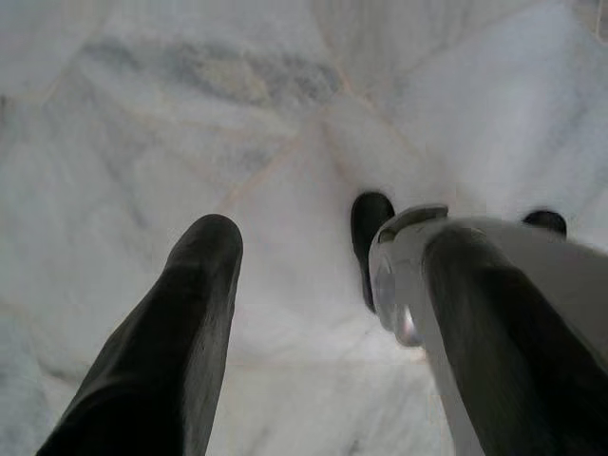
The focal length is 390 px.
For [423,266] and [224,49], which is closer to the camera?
[423,266]

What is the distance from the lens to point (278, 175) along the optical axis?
0.59 m

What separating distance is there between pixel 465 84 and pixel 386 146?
149mm

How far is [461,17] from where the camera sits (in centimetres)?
56.5

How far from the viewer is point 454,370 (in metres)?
0.09

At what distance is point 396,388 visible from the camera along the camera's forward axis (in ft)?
2.08

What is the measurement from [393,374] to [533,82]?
0.50 m

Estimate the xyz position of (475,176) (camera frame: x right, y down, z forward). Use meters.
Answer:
(0.248, -0.075, 0.591)

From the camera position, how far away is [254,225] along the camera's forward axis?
60.6cm

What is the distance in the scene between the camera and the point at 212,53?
22.80 inches

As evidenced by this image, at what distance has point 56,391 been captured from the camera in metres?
0.65

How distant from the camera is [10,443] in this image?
664 millimetres

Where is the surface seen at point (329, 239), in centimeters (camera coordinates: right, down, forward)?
(2.6, 2.3, 60.5)

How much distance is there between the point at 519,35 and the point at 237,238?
63.2cm

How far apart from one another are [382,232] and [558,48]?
16.97 inches

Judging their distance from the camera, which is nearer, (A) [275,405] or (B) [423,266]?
(B) [423,266]

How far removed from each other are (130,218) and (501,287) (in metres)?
0.64

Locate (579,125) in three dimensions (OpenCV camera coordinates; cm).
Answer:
(40.1, -14.9, 58.1)

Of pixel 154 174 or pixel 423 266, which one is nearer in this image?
pixel 423 266

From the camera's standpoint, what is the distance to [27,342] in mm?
643

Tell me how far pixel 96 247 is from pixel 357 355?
462 mm
